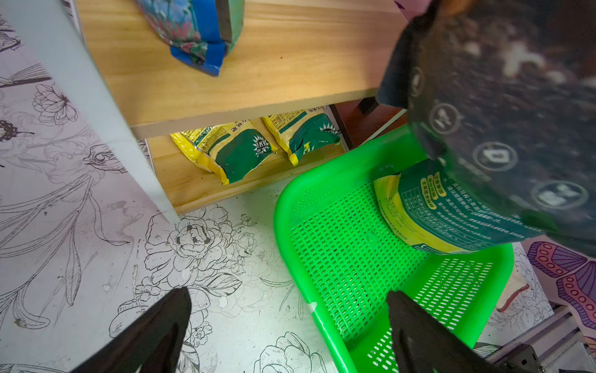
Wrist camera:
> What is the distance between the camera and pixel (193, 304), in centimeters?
25.4 centimeters.
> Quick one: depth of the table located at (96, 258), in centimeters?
23.8 centimeters.
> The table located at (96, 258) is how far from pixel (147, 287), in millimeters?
64 millimeters.
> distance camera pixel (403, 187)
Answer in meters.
0.319 meters.
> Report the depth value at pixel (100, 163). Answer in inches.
10.6 inches.
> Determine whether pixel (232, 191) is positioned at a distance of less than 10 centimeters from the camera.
No.
